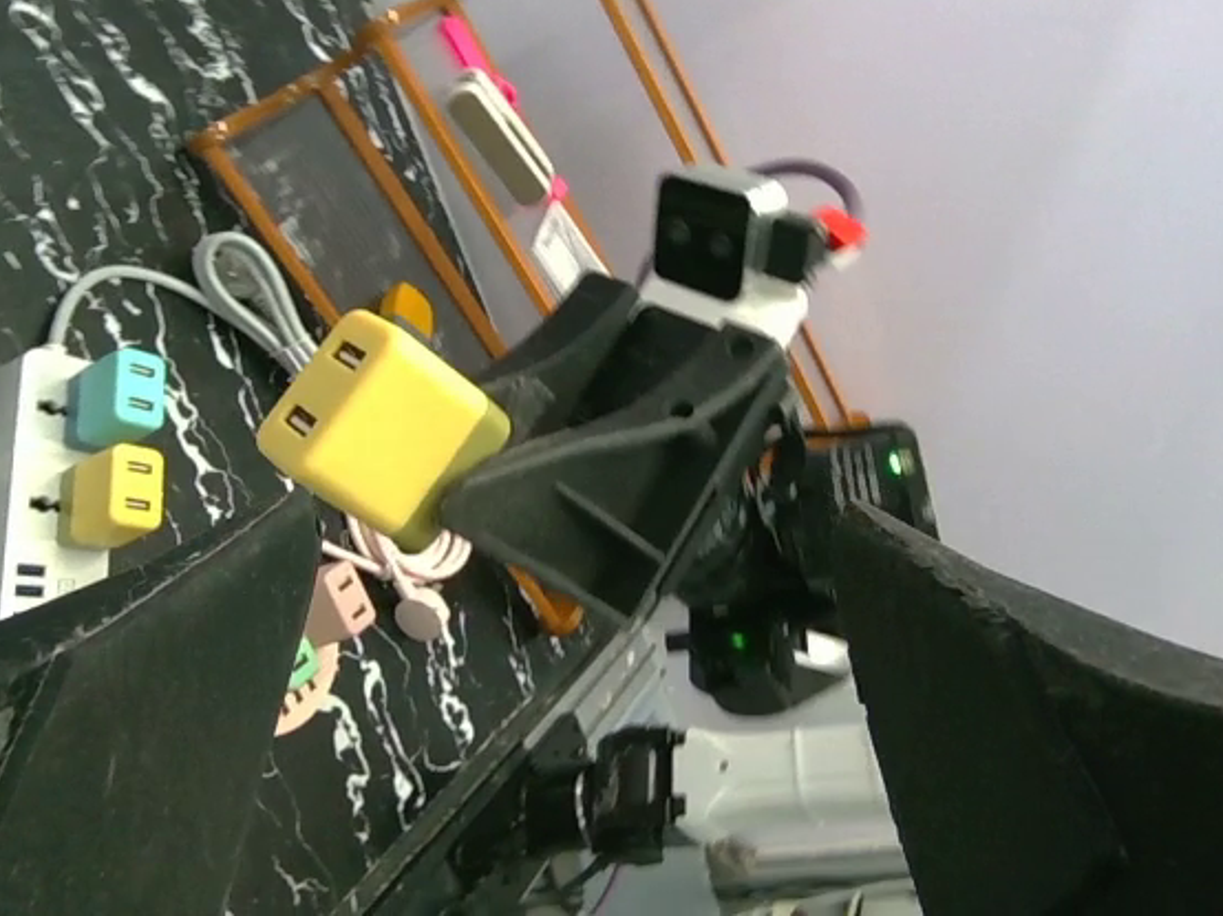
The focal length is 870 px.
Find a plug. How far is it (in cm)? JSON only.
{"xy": [380, 424], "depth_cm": 18.8}
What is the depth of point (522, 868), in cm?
62.7
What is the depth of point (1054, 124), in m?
0.686
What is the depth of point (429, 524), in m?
0.205
